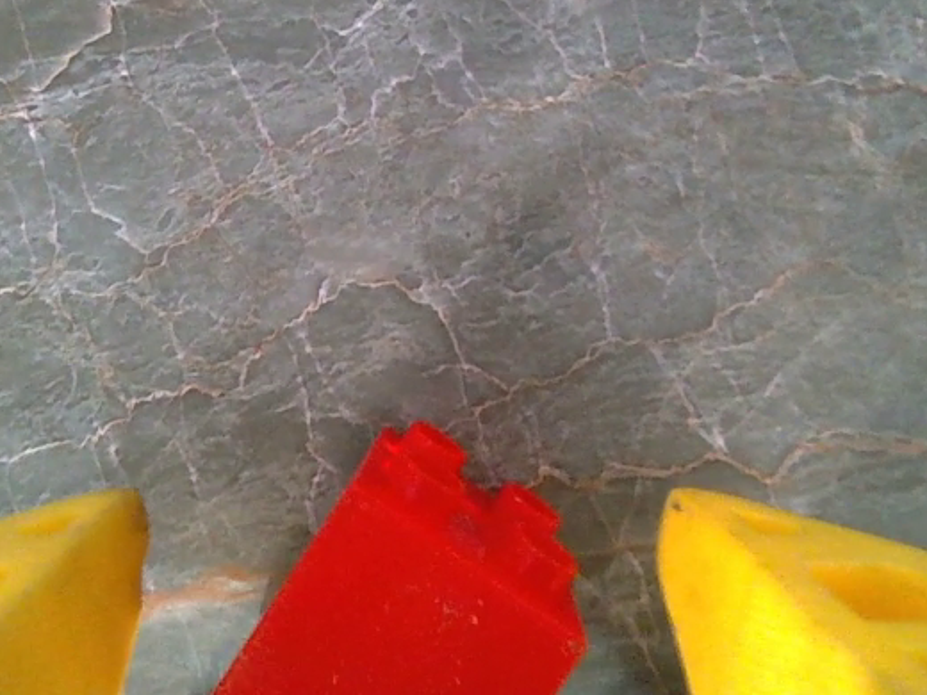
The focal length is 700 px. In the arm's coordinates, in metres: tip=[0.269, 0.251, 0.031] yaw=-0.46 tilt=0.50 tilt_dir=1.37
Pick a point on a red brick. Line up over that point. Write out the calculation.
Red brick: pixel (405, 597)
Spot straight below the gripper: (405, 523)
Offset right in the image ~ 0.002 m
Offset up in the image ~ -0.004 m
Image right, in the arm's axes = (cos(yaw), sin(yaw)) = (cos(-0.46), sin(-0.46)) = (0.896, -0.444)
Image up, in the arm's axes = (-sin(yaw), cos(yaw)) = (0.444, 0.896)
Move = offset right * image right + offset up * image up = 0.002 * (0.896, -0.444) + (-0.004) * (0.444, 0.896) = (0.000, -0.004) m
Goal = tip + move = (0.269, 0.251) + (0.000, -0.004) = (0.269, 0.247) m
Length of the move = sqrt(0.000**2 + (-0.004)**2) = 0.004 m
Lined up before moving (within 0.02 m)? 0.004 < 0.02, so yes
